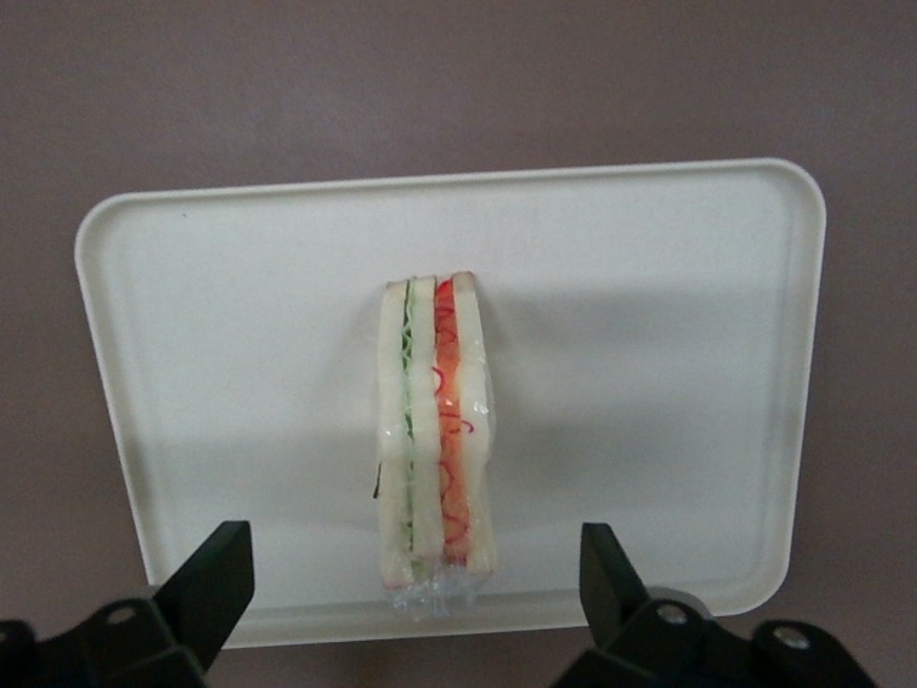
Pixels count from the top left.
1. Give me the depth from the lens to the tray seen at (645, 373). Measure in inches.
12.2 inches
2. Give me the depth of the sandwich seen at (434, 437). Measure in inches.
9.3 inches
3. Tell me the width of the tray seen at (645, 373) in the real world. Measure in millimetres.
270 millimetres
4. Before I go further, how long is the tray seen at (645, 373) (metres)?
0.392 metres
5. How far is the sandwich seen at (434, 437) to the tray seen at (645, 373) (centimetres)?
13.7 centimetres
